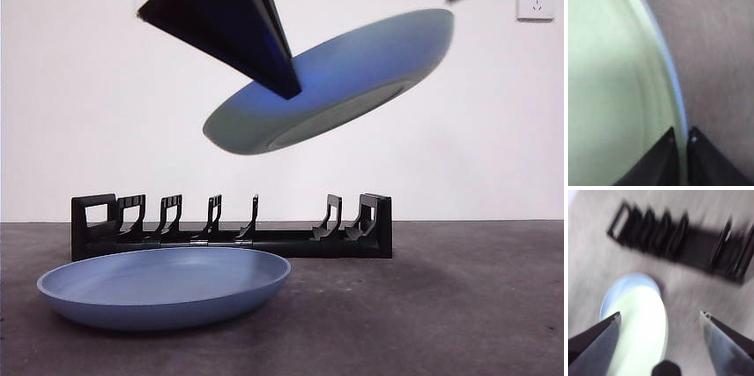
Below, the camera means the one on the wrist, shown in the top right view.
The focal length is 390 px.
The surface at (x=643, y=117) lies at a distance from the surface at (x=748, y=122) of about 151 millimeters.
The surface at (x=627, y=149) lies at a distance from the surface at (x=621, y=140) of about 4 millimeters.
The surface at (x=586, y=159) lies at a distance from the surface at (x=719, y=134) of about 146 millimeters.
